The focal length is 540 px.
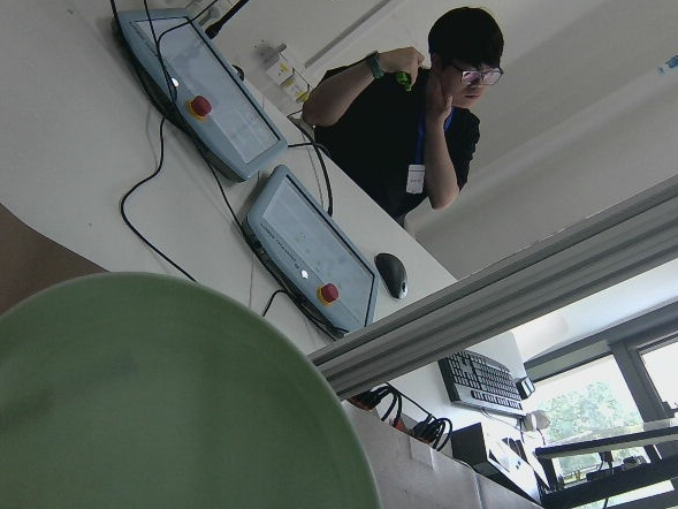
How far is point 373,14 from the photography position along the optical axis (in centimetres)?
222.0

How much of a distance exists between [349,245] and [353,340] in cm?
50.8

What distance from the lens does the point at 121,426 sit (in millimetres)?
219

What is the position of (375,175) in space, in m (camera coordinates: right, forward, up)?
(0.108, 1.570, 0.230)

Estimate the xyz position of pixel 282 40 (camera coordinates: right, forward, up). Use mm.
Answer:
(-238, 2273, 901)

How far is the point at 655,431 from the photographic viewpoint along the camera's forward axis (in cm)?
90.8

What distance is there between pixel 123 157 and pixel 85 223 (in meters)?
0.13

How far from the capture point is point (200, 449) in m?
0.22

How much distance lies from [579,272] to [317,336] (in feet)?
1.60

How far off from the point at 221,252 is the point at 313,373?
0.55 m

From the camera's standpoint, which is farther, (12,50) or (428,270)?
(428,270)

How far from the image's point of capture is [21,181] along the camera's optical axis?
0.54m

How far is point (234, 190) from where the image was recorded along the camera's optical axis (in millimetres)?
846

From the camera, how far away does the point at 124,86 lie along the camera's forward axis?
0.75 metres

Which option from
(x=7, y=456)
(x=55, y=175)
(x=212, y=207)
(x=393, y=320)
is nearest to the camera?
(x=7, y=456)

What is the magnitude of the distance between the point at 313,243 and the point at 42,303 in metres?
0.72

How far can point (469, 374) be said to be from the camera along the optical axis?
4.097 feet

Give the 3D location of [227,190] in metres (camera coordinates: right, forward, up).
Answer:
(-0.173, 0.829, 0.099)

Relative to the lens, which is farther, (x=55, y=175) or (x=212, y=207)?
(x=212, y=207)

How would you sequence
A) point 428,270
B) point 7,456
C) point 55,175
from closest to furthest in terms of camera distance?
point 7,456, point 55,175, point 428,270

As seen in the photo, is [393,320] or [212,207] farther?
[212,207]

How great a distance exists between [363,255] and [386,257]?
12.9 centimetres

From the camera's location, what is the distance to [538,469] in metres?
1.29
